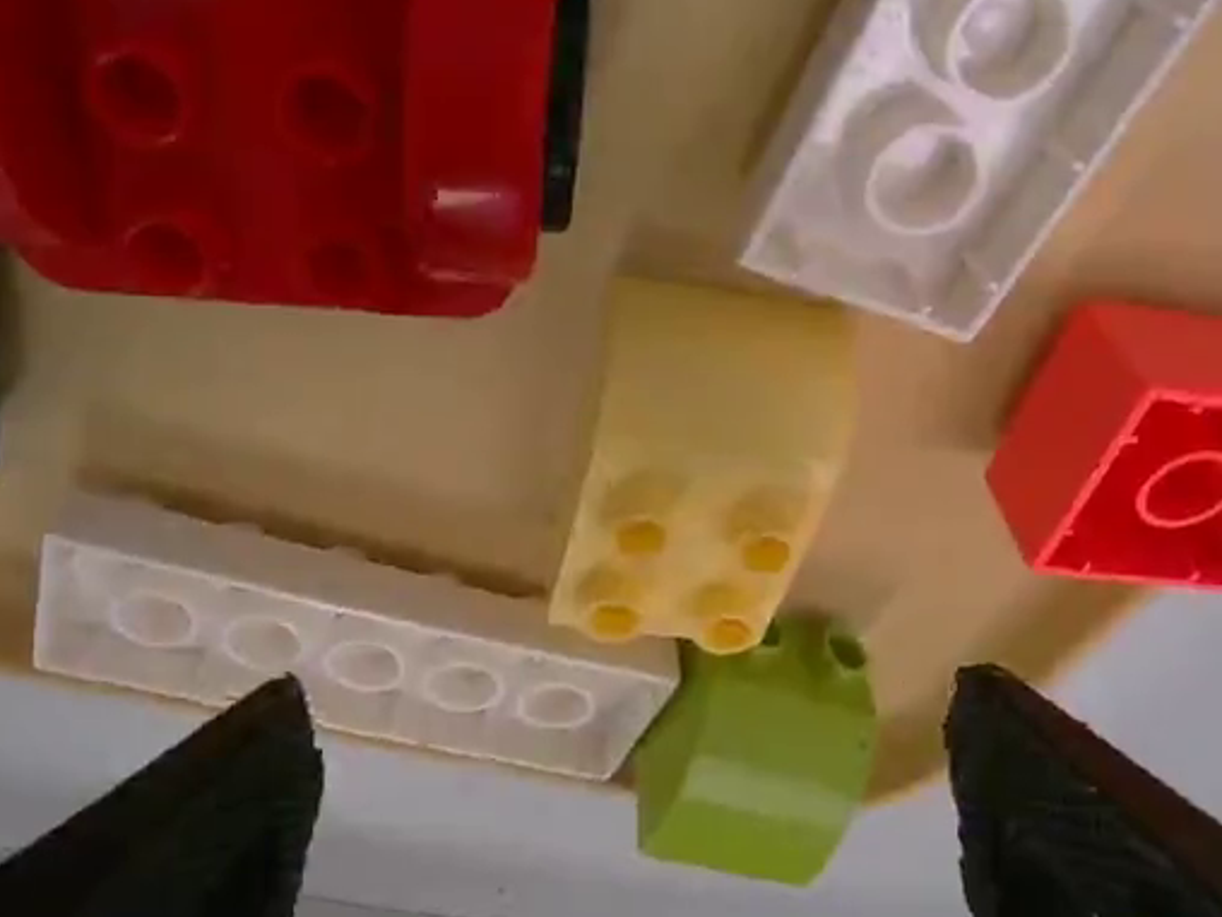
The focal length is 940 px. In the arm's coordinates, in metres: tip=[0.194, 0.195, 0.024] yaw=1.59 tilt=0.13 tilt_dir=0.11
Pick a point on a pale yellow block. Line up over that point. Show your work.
Pale yellow block: at (722, 412)
Going straight down, the gripper lands at: (632, 515)
Error right in the image ~ 0.011 m
Error up in the image ~ 0.015 m
Image right, in the arm's axes = (cos(yaw), sin(yaw)) = (cos(1.59), sin(1.59)) = (-0.019, 1.000)
Image up, in the arm's axes = (-sin(yaw), cos(yaw)) = (-1.000, -0.019)
Move = error right * image right + error up * image up = 0.011 * (-0.019, 1.000) + 0.015 * (-1.000, -0.019) = (-0.015, 0.011) m
Target = tip + move = (0.194, 0.195) + (-0.015, 0.011) = (0.179, 0.206) m
Distance to move = sqrt((-0.015)**2 + 0.011**2) = 0.019 m
Lined up before the move (within 0.02 m)? 0.019 < 0.02, so yes
